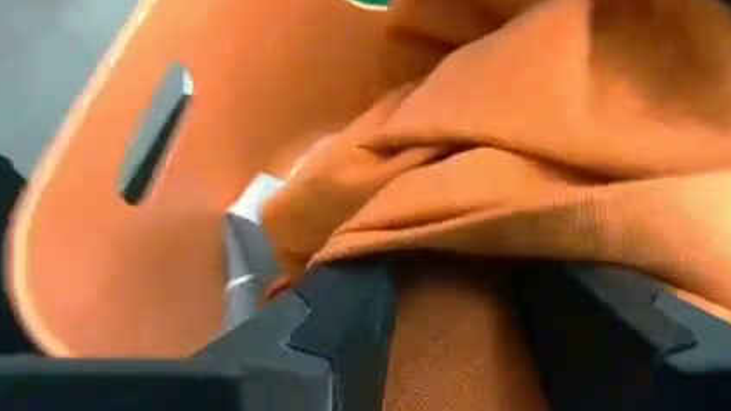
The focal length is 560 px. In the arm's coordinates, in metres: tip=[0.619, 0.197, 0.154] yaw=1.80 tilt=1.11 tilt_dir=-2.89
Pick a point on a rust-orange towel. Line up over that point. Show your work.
Rust-orange towel: at (453, 325)
Going straight down, the gripper lands at: (464, 241)
Offset right in the picture ~ -0.004 m
Offset up in the picture ~ -0.020 m
Picture right, in the arm's axes = (cos(yaw), sin(yaw)) = (cos(1.80), sin(1.80)) = (-0.227, 0.974)
Picture up, in the arm's axes = (-sin(yaw), cos(yaw)) = (-0.974, -0.227)
Move = offset right * picture right + offset up * picture up = -0.004 * (-0.227, 0.974) + (-0.020) * (-0.974, -0.227) = (0.020, 0.001) m
Goal = tip + move = (0.619, 0.197) + (0.020, 0.001) = (0.639, 0.198) m
Length of the move = sqrt(0.020**2 + 0.001**2) = 0.02002 m
Lined up already (within 0.02 m)? 0.02002 >= 0.02, so no
